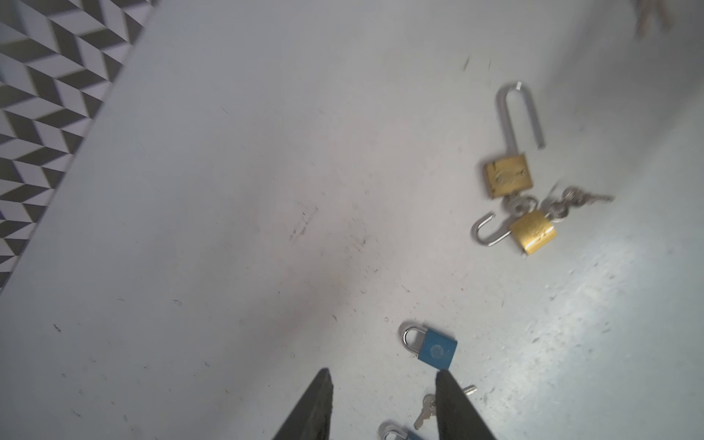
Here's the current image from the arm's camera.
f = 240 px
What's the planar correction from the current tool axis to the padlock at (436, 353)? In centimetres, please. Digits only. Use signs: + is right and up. (4.4, -6.8)
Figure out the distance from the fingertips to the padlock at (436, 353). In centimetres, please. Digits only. 10.8
